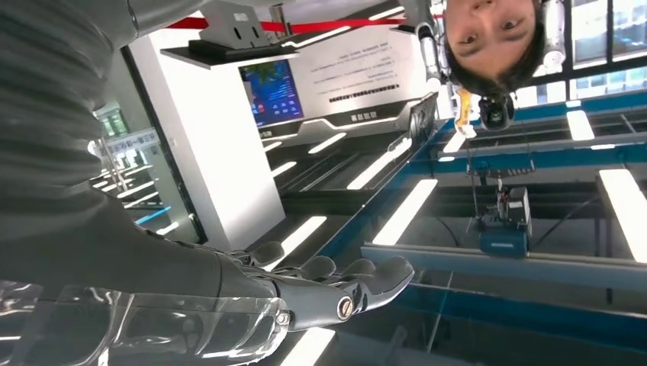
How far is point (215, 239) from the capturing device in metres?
3.14

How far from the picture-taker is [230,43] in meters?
1.20

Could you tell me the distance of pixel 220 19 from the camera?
1180mm
